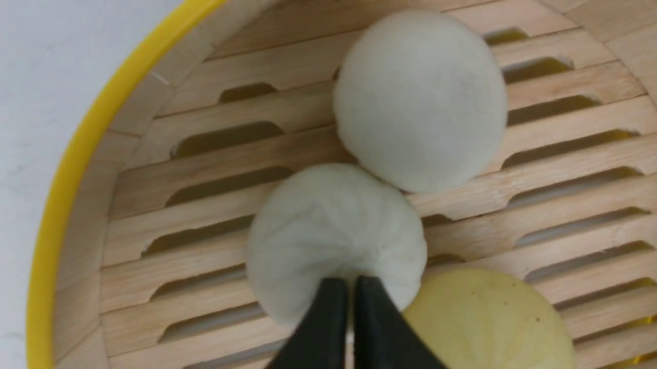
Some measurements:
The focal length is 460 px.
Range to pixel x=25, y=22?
~16.5 cm
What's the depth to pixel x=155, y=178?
~14.9 cm
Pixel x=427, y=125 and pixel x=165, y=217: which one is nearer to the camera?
pixel x=427, y=125
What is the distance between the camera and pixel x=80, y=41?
~16.8 cm
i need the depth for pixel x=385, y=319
~9.2 cm
